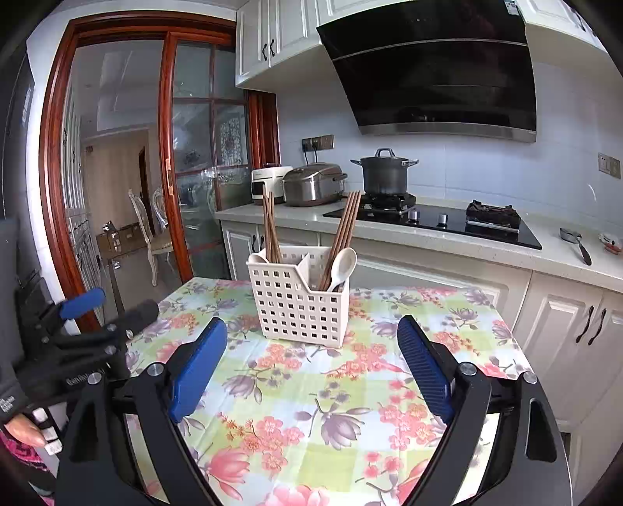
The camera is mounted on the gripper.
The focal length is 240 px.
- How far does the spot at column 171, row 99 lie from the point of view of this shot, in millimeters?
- I'd say 1023 mm.
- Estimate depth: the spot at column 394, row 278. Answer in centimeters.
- The depth is 75.0 cm.
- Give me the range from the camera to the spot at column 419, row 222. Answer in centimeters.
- The camera is 72.7 cm from the spot at column 419, row 222.
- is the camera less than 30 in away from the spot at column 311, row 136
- Nope
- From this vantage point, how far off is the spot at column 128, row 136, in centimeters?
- Maybe 356.6 cm.
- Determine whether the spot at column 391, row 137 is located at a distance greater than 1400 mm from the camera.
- Nope
